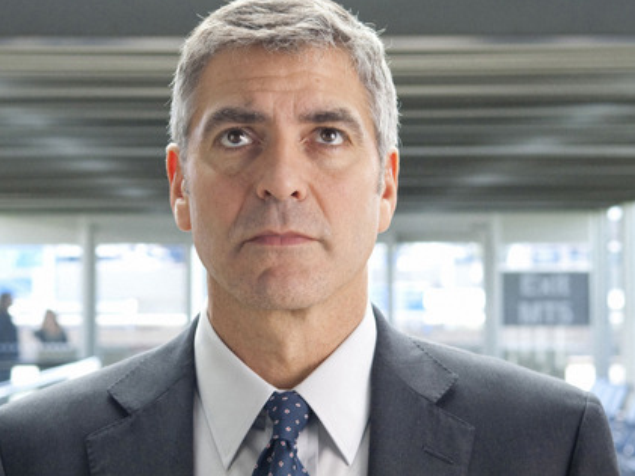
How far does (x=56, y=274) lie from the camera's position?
19.5 meters

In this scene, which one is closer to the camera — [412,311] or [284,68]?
[284,68]

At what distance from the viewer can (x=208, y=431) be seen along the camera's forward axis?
1.56 meters

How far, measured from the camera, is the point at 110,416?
1.54 m

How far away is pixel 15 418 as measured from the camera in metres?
1.54

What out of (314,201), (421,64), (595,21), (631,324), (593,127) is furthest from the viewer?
(631,324)

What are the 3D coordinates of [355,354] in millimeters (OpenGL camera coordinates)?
(51, -158, -1541)

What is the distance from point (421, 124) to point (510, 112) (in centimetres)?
89

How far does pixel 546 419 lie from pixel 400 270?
1797 centimetres

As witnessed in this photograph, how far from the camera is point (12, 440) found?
1519 millimetres

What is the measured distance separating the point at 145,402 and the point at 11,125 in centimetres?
838

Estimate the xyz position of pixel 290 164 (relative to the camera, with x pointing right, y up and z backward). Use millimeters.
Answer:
(-34, 92, -1432)

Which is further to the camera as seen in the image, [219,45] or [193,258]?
[193,258]

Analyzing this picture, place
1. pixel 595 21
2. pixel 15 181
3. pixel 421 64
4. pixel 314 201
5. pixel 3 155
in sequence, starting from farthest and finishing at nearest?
1. pixel 15 181
2. pixel 3 155
3. pixel 421 64
4. pixel 595 21
5. pixel 314 201

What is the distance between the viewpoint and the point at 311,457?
59.4 inches

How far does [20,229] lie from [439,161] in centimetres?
987

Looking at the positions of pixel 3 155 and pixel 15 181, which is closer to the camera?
pixel 3 155

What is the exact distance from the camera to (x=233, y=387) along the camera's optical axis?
4.99ft

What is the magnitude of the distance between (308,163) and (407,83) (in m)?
6.19

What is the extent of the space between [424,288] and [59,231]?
6.35 metres

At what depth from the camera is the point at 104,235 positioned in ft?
64.2

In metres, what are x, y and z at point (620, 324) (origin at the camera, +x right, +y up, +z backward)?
(4.92, -1.41, -18.69)

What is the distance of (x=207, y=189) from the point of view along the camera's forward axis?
1.47 meters
